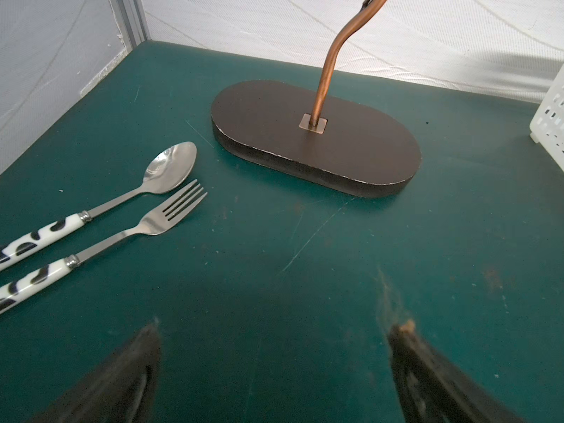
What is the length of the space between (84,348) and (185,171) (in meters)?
0.13

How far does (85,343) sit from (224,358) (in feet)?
0.26

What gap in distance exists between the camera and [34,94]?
9.35 inches

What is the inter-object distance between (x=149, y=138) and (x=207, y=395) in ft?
0.69

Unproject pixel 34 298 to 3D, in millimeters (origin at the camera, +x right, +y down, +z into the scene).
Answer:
(-151, 49, 142)

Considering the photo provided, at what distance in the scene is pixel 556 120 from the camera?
0.893 feet

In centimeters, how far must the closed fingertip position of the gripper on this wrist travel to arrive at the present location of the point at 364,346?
8.0

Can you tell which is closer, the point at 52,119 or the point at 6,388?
the point at 6,388

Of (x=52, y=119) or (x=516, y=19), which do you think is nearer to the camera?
(x=52, y=119)

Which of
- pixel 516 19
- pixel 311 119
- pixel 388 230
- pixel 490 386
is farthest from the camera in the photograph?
pixel 516 19

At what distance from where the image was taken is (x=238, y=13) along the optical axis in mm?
329

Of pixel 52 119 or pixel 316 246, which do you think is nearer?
pixel 316 246

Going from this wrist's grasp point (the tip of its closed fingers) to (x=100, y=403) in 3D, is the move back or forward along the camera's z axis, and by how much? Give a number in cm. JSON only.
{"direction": "back", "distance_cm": 3.1}

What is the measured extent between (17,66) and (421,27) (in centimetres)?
47.8

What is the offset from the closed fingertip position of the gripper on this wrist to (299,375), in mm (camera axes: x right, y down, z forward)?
(12, 39, 41)

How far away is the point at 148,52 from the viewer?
0.33 meters

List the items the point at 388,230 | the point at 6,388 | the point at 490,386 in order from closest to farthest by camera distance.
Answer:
the point at 6,388, the point at 490,386, the point at 388,230

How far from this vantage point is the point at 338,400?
133mm

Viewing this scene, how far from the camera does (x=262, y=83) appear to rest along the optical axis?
0.902ft

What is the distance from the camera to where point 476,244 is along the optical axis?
0.20 m

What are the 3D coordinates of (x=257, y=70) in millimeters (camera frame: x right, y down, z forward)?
(-35, -188, 334)

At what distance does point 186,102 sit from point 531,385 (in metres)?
0.36

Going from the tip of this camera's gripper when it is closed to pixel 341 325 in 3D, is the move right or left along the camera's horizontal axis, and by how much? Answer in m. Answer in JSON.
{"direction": "right", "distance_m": 0.040}

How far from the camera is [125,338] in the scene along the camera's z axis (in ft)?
0.45

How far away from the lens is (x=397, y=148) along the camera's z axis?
235 mm

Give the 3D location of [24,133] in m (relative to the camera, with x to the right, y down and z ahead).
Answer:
(-0.259, -0.073, 0.231)

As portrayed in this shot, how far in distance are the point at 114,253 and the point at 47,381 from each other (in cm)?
6.9
